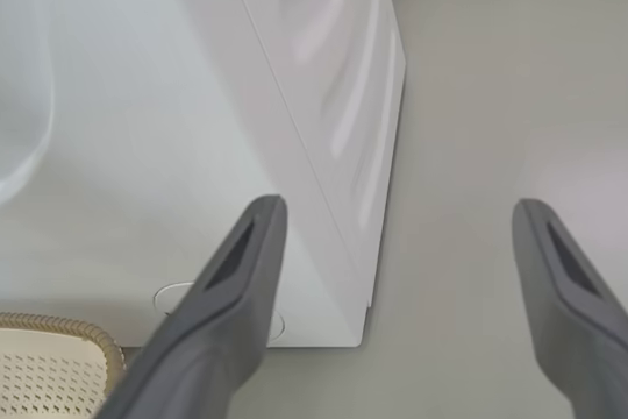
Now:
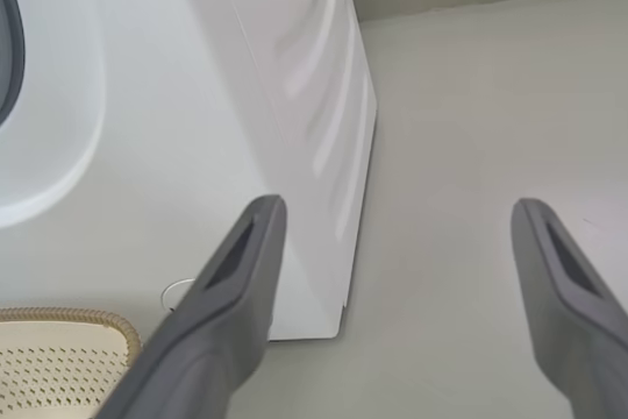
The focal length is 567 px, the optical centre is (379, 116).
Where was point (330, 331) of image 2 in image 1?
[352, 339]
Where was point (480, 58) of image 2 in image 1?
[522, 10]
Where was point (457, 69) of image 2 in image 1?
[495, 22]
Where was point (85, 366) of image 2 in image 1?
[68, 375]
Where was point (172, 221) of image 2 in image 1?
[156, 219]
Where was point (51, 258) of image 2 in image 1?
[21, 256]
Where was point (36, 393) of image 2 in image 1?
[20, 400]
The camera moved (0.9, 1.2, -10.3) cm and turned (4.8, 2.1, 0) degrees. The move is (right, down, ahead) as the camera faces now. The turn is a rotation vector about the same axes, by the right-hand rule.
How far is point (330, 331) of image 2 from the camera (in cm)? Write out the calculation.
In image 1: (352, 339)
Lens distortion: small
Without the rotation = (352, 339) rotated by (-4.8, -2.1, 0) degrees = (330, 397)
Shift in y = 397 - 331 = 66 px
Pixels from centre = 397 - 116 = 281 px
Depth = (focal length · move down - pixels from centre · move ahead) / shift = (567 · 1.2 - 281 · (-10.3)) / 66 = (680.4 - (-2894.3)) / 66 = 3574.7 / 66 = 54.2 cm
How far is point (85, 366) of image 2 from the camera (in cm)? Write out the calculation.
In image 1: (68, 375)
Lens distortion: small
Without the rotation = (68, 375) rotated by (-4.8, -2.1, 0) degrees = (26, 441)
Shift in y = 441 - 366 = 75 px
Pixels from centre = 441 - 116 = 325 px
Depth = (focal length · move down - pixels from centre · move ahead) / shift = (567 · 1.2 - 325 · (-10.3)) / 75 = (680.4 - (-3347.5)) / 75 = 4027.9 / 75 = 53.7 cm
